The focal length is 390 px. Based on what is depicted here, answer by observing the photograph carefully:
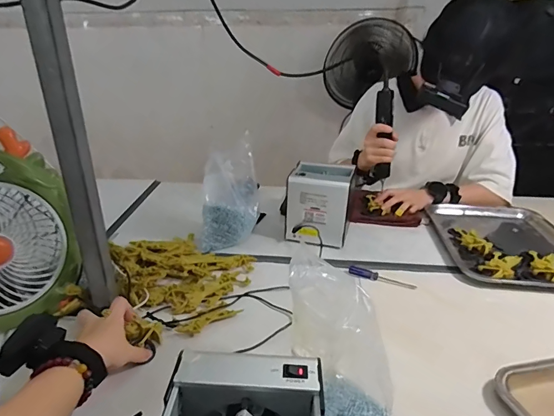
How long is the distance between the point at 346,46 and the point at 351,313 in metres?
1.679

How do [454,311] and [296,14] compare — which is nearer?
[454,311]

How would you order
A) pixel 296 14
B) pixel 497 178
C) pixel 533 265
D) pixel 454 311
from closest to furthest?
pixel 454 311 < pixel 533 265 < pixel 497 178 < pixel 296 14

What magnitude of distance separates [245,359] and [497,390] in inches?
13.37

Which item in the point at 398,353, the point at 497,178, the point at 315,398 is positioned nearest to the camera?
the point at 315,398

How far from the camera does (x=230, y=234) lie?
2.516 feet

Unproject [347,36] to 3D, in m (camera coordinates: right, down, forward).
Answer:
(0.312, -0.758, 1.816)

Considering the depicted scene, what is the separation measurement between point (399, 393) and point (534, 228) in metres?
0.593

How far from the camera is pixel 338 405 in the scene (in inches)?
16.87

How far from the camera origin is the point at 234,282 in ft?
2.182

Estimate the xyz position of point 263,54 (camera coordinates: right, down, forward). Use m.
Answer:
(-0.066, -0.715, 1.895)

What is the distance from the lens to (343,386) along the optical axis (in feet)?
1.495

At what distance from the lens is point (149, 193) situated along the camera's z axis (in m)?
1.033

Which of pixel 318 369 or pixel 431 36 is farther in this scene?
pixel 431 36

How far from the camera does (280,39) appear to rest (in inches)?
76.67

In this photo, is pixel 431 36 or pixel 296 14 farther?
pixel 296 14

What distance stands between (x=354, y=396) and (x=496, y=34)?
0.752 metres

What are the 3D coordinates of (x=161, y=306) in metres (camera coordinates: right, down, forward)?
(-0.184, 0.158, 0.600)

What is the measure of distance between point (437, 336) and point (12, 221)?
2.236 ft

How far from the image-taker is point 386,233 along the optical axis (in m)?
0.880

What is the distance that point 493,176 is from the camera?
39.42 inches

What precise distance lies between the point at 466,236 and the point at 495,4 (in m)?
0.457

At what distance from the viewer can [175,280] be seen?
670 millimetres
